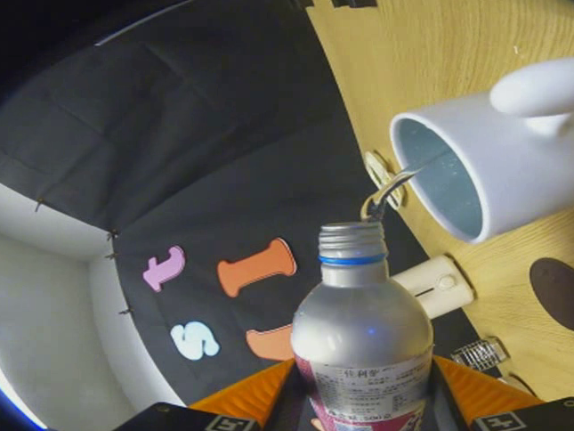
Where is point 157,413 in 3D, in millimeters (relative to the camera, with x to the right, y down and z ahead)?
(-51, 72, 70)

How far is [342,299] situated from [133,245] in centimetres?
109.0

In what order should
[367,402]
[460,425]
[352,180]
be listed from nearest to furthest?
[460,425], [367,402], [352,180]

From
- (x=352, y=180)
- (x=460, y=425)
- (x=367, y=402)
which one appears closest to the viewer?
(x=460, y=425)

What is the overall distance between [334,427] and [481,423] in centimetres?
7.8

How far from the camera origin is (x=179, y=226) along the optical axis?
91.5 cm

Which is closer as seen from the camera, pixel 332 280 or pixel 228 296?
pixel 332 280

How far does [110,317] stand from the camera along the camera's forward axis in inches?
44.44

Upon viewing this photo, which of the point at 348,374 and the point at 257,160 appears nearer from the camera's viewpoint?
the point at 348,374

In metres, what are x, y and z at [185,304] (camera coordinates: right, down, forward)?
(-0.335, 0.304, 0.848)

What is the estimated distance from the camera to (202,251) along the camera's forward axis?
0.86 m

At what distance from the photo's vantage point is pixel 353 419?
91 mm

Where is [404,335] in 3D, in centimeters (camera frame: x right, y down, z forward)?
(4.1, 4.9, 8.9)

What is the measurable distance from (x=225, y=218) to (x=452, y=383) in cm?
81.1

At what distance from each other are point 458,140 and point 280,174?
0.76 m

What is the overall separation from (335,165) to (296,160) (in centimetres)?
11.3

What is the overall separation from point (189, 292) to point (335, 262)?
85.3 cm

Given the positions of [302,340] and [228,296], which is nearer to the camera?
[302,340]

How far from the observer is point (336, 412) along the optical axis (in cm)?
9.5

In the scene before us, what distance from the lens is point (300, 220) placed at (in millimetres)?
775

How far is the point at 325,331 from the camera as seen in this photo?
96 millimetres

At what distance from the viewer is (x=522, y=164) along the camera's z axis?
0.208ft

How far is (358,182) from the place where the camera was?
29.06 inches
